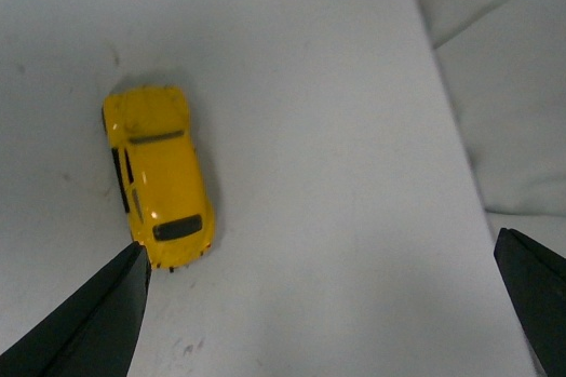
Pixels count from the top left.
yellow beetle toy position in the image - <158, 174>
